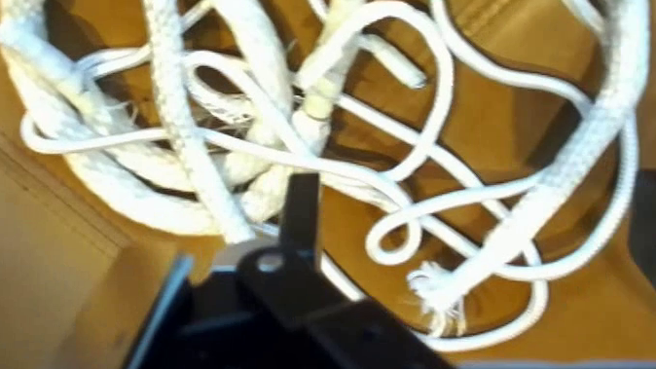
(1) Report the depth value at the surface at (7, 325).
A. 0.337 meters
B. 0.487 meters
Solution: A.
(2) Estimate the distance from the camera to the surface at (392, 113).
A. 0.576 meters
B. 0.177 meters
C. 0.320 meters
D. 1.038 meters
Solution: C.
(3) What is the distance between the camera and the surface at (101, 53)?
A. 0.342 meters
B. 0.686 meters
C. 0.170 meters
Solution: A.
(4) What's the camera depth reading for the surface at (302, 89)?
A. 0.319 meters
B. 0.668 meters
C. 1.399 meters
D. 2.926 meters
Solution: A.
(5) For this image, determine the depth of the surface at (213, 152).
A. 0.350 meters
B. 0.199 meters
Solution: A.
